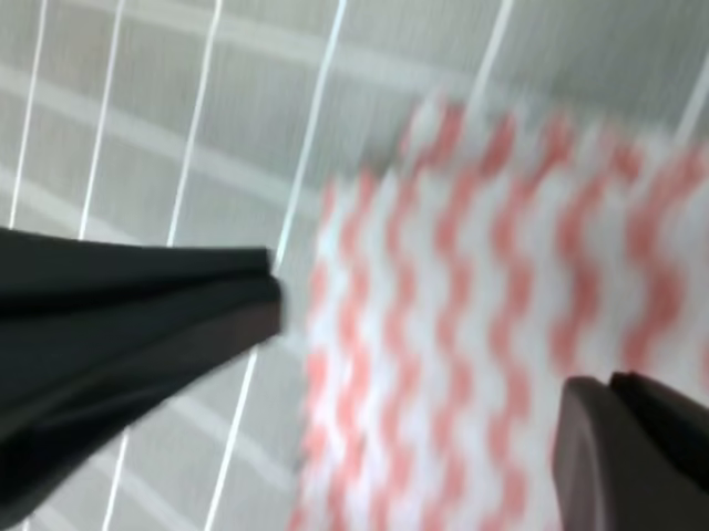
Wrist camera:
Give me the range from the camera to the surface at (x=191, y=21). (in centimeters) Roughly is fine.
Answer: 21 cm.
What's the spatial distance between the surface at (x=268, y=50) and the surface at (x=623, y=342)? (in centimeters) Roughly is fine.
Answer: 12 cm.
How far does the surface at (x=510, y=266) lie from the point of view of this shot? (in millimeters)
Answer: 156 mm.
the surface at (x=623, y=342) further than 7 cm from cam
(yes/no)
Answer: Yes.
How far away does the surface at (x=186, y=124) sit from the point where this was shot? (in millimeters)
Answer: 215 mm.
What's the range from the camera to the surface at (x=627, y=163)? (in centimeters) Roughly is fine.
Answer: 14 cm.
